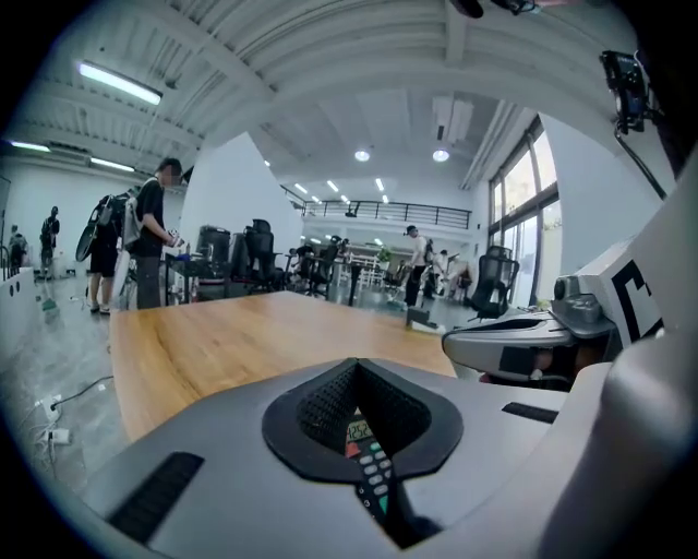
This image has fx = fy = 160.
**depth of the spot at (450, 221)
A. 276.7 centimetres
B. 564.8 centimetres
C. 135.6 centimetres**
B

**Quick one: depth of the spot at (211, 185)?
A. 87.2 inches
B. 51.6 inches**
A

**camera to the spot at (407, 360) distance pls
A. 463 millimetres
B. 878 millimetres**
A

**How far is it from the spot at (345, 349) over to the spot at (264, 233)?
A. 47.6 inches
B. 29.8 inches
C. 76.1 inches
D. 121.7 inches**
C

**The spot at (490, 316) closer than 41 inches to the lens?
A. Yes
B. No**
B

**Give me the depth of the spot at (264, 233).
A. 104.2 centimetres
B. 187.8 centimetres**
B

